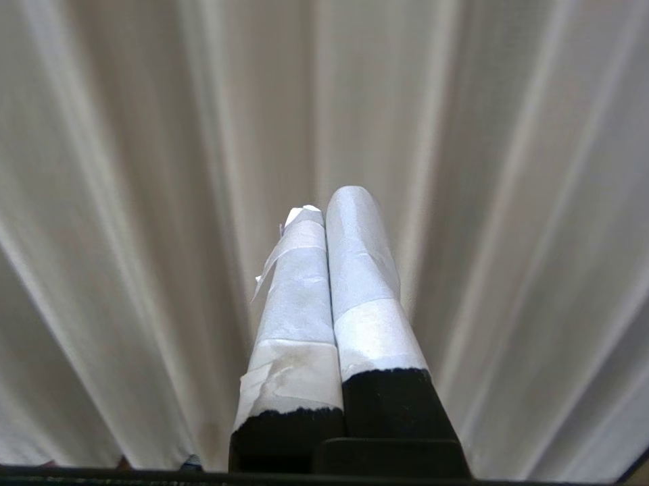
Of the point at [614, 434] and the point at [590, 277], the one farther from the camera is the point at [614, 434].
The picture puts the point at [510, 404] at a depth of 84 centimeters.
The difference in camera distance, the point at [600, 432] minus the point at [310, 197], is 27 centimeters.
The distance from the point at [614, 434] to the point at [590, 277] is 40 centimeters.
The point at [217, 410] appears at a camera distance of 80 centimeters.
The z-distance from the camera to the point at [91, 431] is 88 centimeters.
